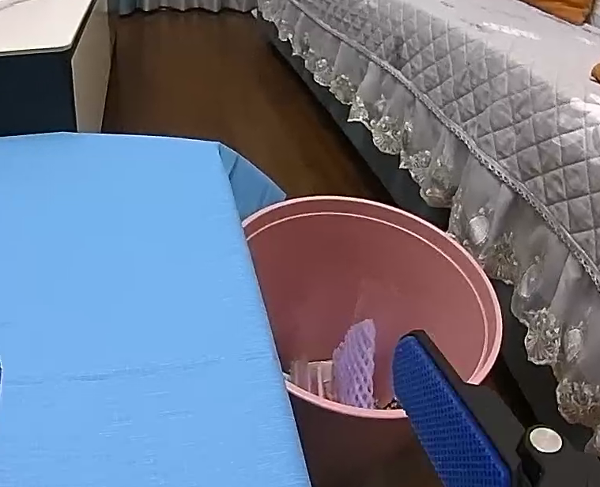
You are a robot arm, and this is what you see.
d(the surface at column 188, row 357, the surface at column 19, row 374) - 0.10 m.
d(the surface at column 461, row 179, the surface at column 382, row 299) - 0.27 m.
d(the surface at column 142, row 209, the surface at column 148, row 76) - 1.18 m.
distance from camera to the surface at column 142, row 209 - 0.37 m.
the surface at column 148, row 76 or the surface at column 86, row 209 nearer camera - The surface at column 86, row 209.
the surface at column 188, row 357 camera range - 0.27 m.
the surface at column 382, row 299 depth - 0.52 m.
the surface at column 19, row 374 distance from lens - 0.24 m.
